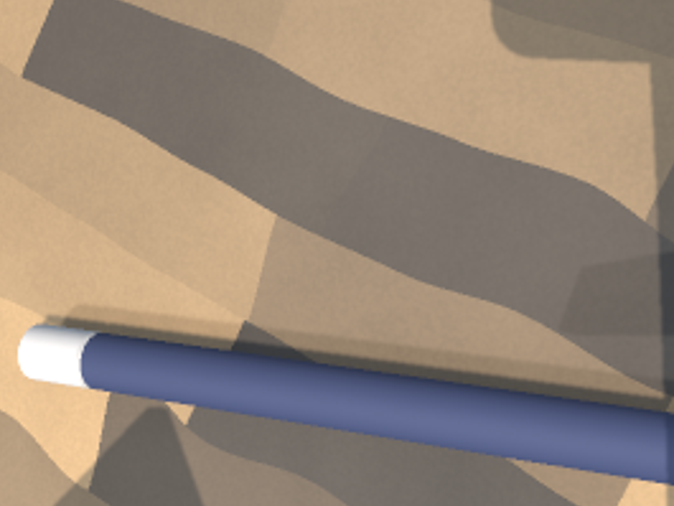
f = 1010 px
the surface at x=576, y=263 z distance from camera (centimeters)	14.0
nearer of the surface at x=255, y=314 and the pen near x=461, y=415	pen near x=461, y=415
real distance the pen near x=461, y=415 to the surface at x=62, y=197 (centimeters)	8.2
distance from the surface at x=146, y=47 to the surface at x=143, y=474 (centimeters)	7.0
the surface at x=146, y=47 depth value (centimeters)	17.1
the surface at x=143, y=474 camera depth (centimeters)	16.8
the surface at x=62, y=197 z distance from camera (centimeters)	17.7
